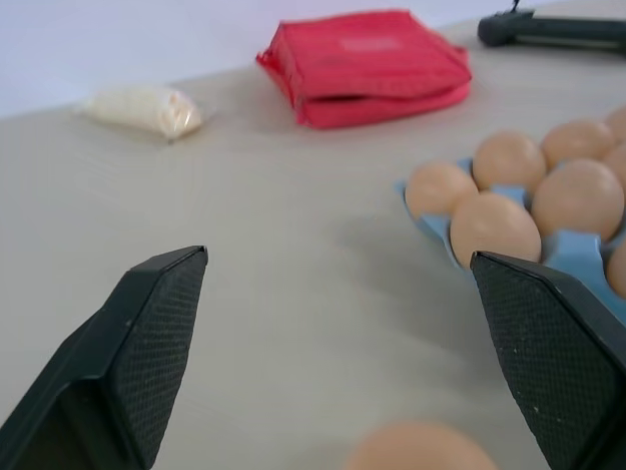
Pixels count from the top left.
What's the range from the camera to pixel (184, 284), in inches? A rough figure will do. Pixel (184, 284) sits about 3 inches away.
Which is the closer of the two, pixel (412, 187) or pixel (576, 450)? Pixel (576, 450) is nearer the lens.
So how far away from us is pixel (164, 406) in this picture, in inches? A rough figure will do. Roughly 3 inches.
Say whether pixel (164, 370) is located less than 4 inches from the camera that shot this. yes
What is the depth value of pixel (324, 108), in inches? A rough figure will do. 15 inches, roughly.
